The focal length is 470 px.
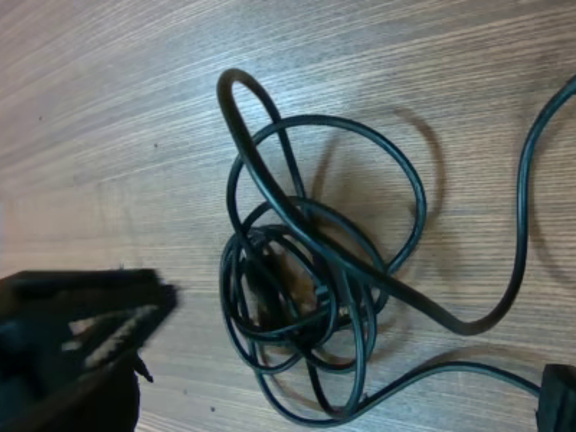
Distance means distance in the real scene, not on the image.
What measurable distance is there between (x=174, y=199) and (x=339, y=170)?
157 mm

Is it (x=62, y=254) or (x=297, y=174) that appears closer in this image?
(x=297, y=174)

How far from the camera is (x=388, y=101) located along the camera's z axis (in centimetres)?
26.9

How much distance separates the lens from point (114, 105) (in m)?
0.42

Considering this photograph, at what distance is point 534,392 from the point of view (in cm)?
23.9

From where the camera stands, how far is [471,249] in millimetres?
252

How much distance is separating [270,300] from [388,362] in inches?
3.66

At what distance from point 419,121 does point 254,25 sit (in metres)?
0.14

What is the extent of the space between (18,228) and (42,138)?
4.72 inches

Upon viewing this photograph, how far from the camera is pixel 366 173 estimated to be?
0.934 feet

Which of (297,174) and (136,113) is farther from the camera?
(136,113)

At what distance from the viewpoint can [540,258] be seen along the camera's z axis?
0.23m

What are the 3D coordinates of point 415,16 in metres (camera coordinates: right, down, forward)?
(0.071, -0.111, 0.252)

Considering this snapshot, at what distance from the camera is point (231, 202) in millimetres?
335

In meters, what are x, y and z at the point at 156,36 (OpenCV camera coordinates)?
(-0.101, -0.140, 0.377)

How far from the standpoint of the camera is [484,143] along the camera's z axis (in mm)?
239

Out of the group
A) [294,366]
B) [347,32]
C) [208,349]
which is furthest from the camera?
[208,349]

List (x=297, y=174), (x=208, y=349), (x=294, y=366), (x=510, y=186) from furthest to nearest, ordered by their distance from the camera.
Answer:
(x=208, y=349)
(x=294, y=366)
(x=297, y=174)
(x=510, y=186)

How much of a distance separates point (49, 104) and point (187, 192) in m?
0.20

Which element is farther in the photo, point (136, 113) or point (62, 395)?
point (136, 113)

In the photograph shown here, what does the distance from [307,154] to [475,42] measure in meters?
0.12

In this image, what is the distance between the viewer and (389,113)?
10.62 inches

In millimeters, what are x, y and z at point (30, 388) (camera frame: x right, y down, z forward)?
(-119, 81, 234)
